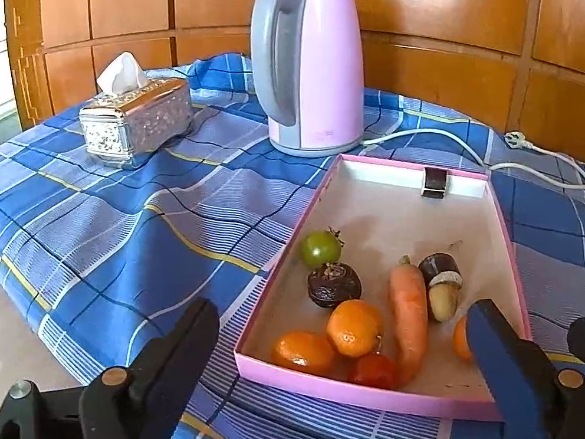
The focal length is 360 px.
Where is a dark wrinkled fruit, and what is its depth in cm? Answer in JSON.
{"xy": [332, 281], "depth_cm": 26.0}
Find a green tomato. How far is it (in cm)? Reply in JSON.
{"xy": [319, 247], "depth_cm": 28.9}
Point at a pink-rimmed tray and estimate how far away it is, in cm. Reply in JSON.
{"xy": [372, 199], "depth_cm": 40.4}
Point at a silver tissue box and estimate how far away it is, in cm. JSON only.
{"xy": [130, 124], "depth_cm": 43.8}
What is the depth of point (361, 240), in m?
0.340
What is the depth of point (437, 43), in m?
0.573
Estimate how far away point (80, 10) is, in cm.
77.6
